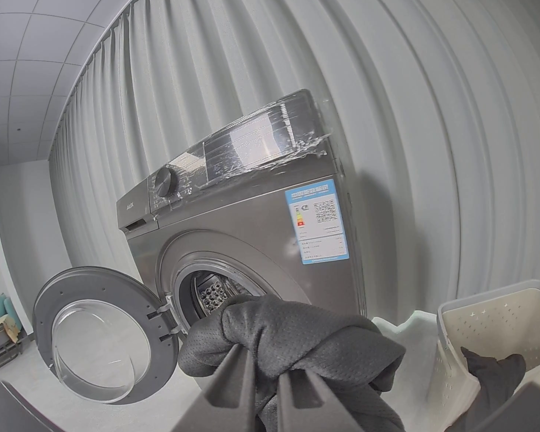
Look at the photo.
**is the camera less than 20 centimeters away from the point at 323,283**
no

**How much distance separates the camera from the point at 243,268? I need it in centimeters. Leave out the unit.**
34.0

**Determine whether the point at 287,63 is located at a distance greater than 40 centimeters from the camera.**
yes

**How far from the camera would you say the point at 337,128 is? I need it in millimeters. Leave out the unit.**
732

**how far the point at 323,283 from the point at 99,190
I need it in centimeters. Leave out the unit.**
213.2

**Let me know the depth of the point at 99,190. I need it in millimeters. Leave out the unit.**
1463

